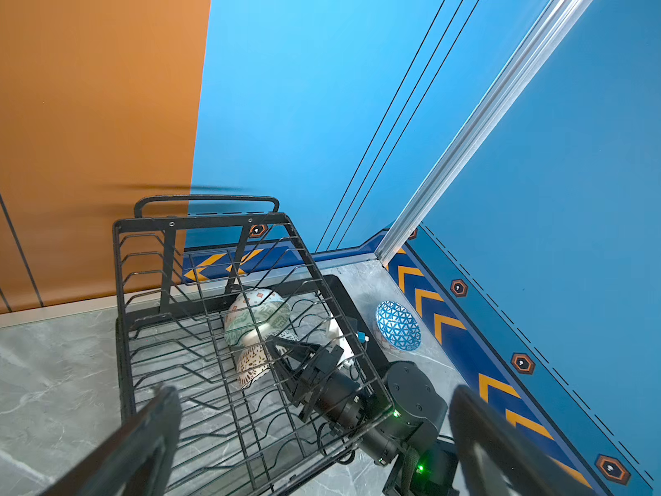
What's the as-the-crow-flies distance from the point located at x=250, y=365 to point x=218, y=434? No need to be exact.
107 mm.
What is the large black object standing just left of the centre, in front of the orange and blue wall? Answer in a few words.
A black wire rack
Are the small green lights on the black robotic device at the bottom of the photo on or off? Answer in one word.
On
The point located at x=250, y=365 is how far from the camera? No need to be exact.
396 mm.
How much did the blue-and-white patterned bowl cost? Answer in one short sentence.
I can't tell the bowl's price from the photo.
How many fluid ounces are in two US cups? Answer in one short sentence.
Two US cups hold 16 US fluid ounces.
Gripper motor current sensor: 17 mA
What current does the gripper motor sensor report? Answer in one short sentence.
The sensor reports 17 mA.
